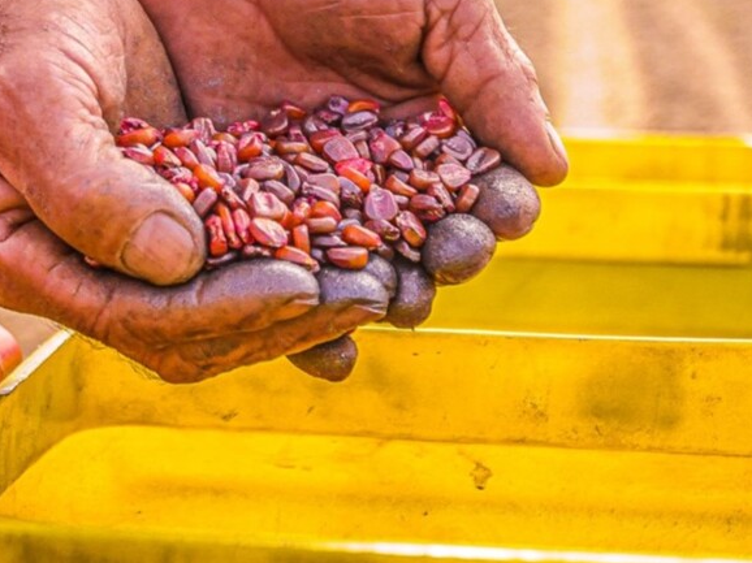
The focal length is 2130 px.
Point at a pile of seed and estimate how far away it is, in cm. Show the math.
Position in the image: (318, 180)
Edge pixels: (122, 152), (491, 168)
Size in pixels = sqrt((491 - 122)^2 + (168 - 152)^2) = 369 px
True size ≈ 12.0 cm
Distance = focal length * true size / size in pixels = 2130 * 12.0 / 369 = 69.3 cm
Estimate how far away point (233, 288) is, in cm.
62.7
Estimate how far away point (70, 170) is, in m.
0.632
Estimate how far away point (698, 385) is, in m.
0.682
